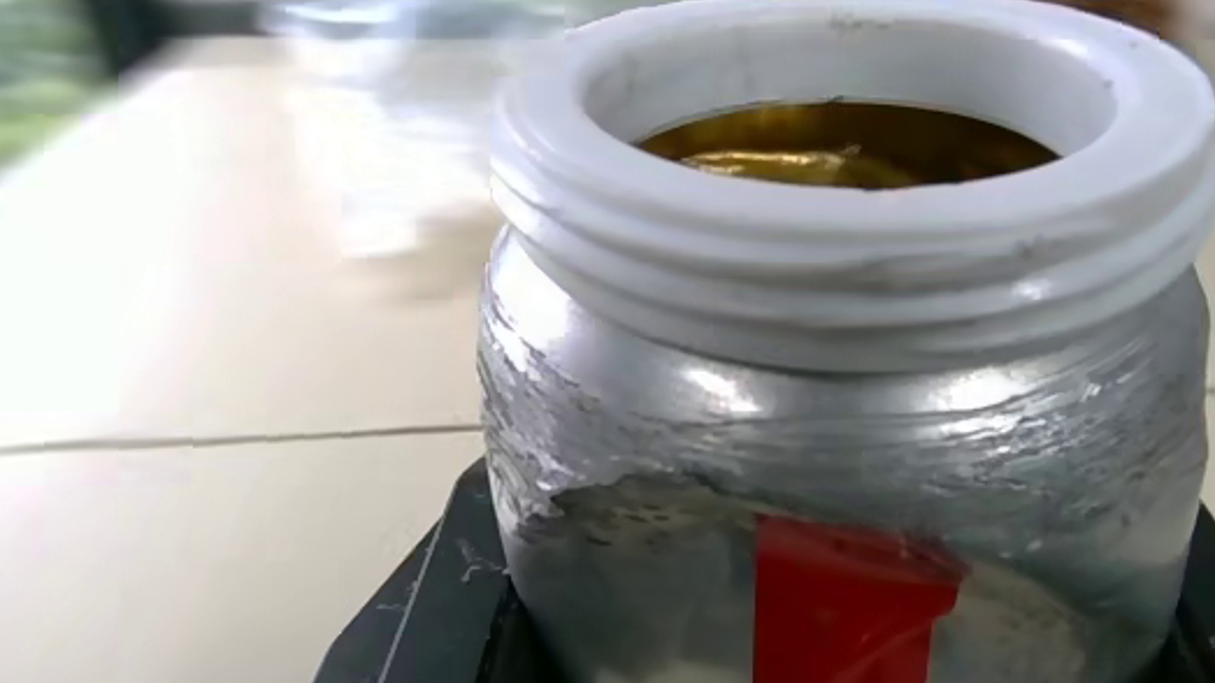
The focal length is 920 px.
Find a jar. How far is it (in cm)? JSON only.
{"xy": [842, 514], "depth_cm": 5.3}
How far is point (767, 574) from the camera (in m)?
0.055
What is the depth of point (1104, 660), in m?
0.060
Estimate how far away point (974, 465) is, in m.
0.053
